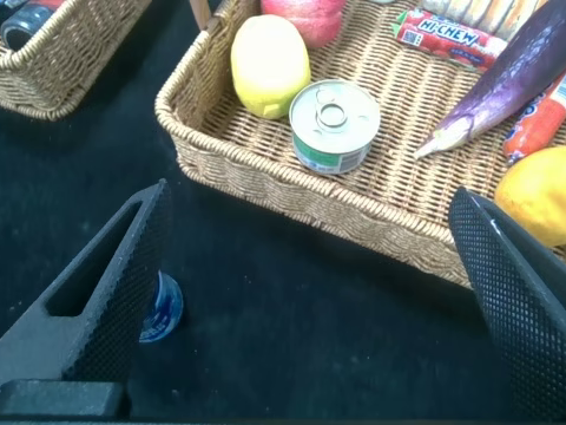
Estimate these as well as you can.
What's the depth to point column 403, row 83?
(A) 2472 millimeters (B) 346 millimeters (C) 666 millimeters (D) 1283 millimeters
B
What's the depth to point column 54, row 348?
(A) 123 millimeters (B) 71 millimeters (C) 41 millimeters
B
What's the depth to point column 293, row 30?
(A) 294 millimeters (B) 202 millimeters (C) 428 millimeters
A
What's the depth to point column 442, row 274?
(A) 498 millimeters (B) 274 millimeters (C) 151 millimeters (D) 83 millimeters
B
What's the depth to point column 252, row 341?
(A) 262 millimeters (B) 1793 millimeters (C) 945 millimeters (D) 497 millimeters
A
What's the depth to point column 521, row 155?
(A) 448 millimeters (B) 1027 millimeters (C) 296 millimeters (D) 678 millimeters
C
